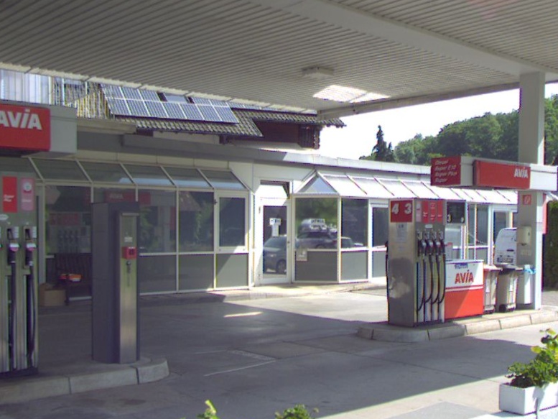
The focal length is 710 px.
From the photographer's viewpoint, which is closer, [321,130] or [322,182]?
[322,182]

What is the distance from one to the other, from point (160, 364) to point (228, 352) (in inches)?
69.4

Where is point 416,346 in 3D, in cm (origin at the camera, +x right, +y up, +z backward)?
(191, -183, -989)

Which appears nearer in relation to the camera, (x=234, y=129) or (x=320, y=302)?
(x=320, y=302)

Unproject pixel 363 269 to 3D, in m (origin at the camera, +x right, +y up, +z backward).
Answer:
(2.35, -1.63, -20.08)

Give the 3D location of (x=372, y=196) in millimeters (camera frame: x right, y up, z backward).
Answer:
(2627, 349, -20397)

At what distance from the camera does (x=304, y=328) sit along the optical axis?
11.7m

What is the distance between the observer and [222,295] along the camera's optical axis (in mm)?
15824

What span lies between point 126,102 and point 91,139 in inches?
609

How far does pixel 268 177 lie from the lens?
1899 cm

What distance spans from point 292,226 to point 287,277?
1348 millimetres

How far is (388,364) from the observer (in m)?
8.59

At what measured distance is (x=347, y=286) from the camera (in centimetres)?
1901

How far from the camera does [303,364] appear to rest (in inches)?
335

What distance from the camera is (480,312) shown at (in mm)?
12192

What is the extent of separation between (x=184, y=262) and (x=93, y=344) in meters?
8.44

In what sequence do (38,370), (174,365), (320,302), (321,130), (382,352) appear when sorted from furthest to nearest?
(321,130), (320,302), (382,352), (174,365), (38,370)

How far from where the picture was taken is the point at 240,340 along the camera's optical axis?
1041 centimetres

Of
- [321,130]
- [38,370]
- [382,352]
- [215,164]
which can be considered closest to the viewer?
[38,370]

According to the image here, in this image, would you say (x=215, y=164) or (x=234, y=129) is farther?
(x=234, y=129)

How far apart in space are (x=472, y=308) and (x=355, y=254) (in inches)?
315

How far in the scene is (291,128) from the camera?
35437 millimetres

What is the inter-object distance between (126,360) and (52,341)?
291 cm
